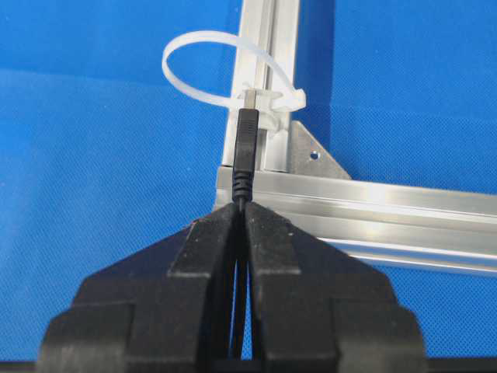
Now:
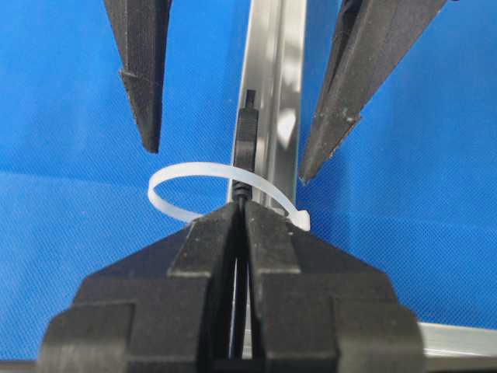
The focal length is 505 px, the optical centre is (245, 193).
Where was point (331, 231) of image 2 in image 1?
[327, 121]
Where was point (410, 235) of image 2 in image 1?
[399, 125]
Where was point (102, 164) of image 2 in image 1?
[120, 66]
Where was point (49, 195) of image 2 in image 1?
[74, 92]
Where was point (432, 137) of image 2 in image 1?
[422, 41]
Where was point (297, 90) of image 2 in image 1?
out of view
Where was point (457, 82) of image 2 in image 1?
out of view
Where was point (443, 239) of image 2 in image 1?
[428, 129]
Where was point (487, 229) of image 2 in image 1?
[469, 120]
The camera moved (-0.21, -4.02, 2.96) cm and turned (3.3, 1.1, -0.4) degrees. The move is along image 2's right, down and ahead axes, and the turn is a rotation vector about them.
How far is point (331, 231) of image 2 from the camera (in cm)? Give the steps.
Match in image 1: (327, 121)
Lens distortion: small
Corrected for the turn = (327, 121) rotated by (-3.3, -1.1, 0.4) degrees = (317, 151)
Parallax in y = 151 - 231 = -80 px
Pixels from centre = 151 - 193 = -42 px
Depth = (focal length · move down - pixels from centre · move ahead) / parallax = (505 · (-4.02) - (-42) · 2.96) / (-80) = (-2030.1 - (-124.32)) / (-80) = -1905.78 / (-80) = 23.8 cm
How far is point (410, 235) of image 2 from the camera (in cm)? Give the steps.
Match in image 1: (399, 125)
Lens distortion: small
Corrected for the turn = (399, 125) rotated by (-3.3, -1.1, 0.4) degrees = (388, 156)
Parallax in y = 156 - 235 = -79 px
Pixels from centre = 156 - 193 = -37 px
Depth = (focal length · move down - pixels from centre · move ahead) / parallax = (505 · (-4.02) - (-37) · 2.96) / (-79) = (-2030.1 - (-109.52)) / (-79) = -1920.58 / (-79) = 24.3 cm
